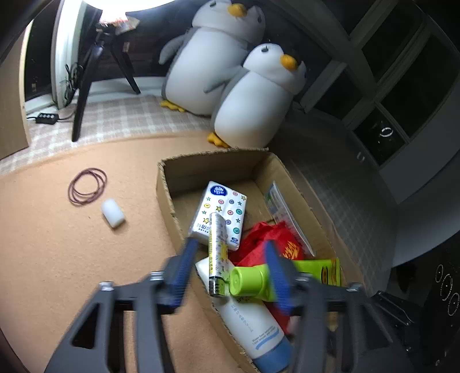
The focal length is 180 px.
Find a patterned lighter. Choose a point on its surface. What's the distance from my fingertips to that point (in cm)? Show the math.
Where the fingertips would meet: pixel (230, 242), depth ~ 13.1 cm
Patterned lighter: pixel (218, 252), depth ~ 15.6 cm
Ahead = object depth - fingertip depth = 15.6 - 13.1 = 2.5 cm
Right of the fingertips ~ -1.2 cm
Down from the fingertips ~ 1.7 cm
Total distance = sqrt(ahead**2 + right**2 + down**2) = sqrt(2.5**2 + (-1.2)**2 + 1.7**2) = 3.3 cm
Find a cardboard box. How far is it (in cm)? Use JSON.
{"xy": [165, 189], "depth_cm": 15.2}
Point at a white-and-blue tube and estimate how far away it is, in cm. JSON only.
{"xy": [250, 321], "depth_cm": 13.0}
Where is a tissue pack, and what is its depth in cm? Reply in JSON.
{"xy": [221, 212], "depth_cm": 19.8}
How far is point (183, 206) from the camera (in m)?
0.217
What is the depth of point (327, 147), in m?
0.592
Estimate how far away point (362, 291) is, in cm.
6.2
